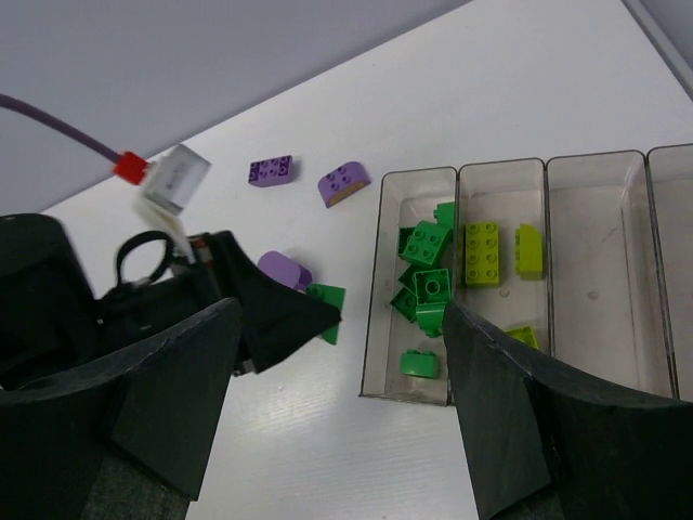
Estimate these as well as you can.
How far apart sideways are the gripper tips and the curved purple brick at pixel <277, 265>, and in what direction? Measure in centimeters.
8.6 centimeters to the left
gripper pushed 50 centimeters where it points... still short of the curved purple brick at pixel <277, 265>? Reply YES or NO.
NO
